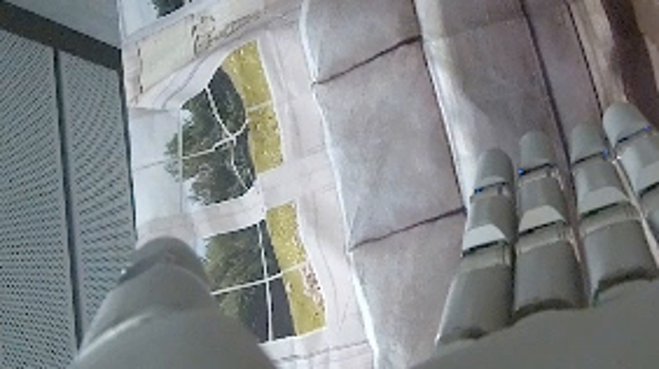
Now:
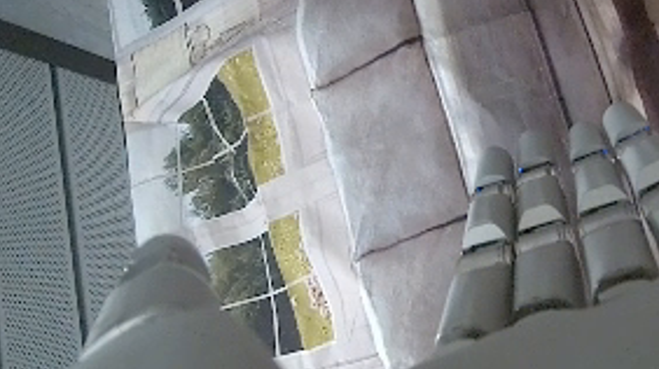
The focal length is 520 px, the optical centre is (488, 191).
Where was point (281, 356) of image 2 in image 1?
[273, 341]
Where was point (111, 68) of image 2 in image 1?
[115, 55]
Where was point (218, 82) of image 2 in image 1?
[222, 73]
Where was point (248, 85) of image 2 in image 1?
[252, 76]
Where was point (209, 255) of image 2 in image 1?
[205, 242]
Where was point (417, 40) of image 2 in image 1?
[416, 40]
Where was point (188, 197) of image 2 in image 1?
[187, 183]
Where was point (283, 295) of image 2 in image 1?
[278, 281]
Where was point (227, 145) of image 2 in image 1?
[228, 134]
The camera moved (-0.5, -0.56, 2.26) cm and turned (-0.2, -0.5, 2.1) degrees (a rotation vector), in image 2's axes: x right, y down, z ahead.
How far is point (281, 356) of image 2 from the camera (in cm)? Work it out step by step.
Same point in image 1: (273, 341)
Lens distortion: small, but non-square pixels can throw off triangulation
Depth by eye ~ 65.3 cm
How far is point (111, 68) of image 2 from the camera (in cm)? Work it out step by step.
Same point in image 1: (115, 55)
Lens distortion: small, but non-square pixels can throw off triangulation
Depth by eye ~ 159.6 cm
